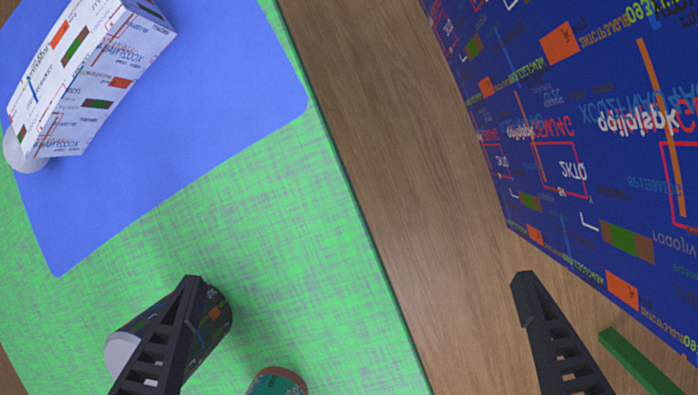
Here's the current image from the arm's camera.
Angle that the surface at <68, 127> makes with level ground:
90 degrees
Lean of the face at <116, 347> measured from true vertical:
90 degrees
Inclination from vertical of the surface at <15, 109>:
90 degrees
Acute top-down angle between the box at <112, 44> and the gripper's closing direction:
38 degrees
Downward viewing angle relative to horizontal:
80 degrees
